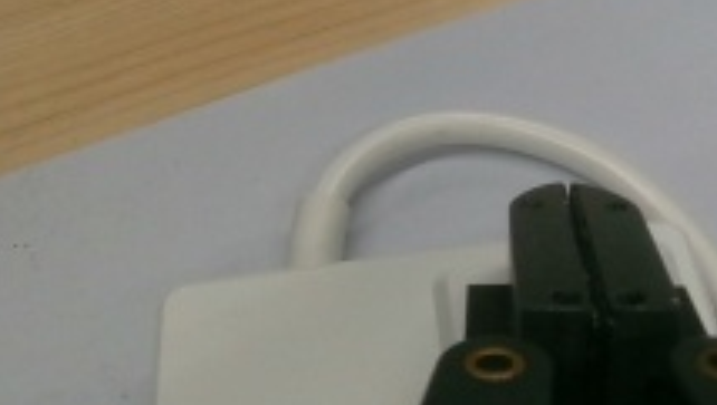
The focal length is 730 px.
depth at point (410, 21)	20.5 cm
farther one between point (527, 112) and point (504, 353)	Point (527, 112)
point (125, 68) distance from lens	20.7 cm
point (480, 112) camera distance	15.9 cm
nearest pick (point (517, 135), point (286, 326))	Point (286, 326)
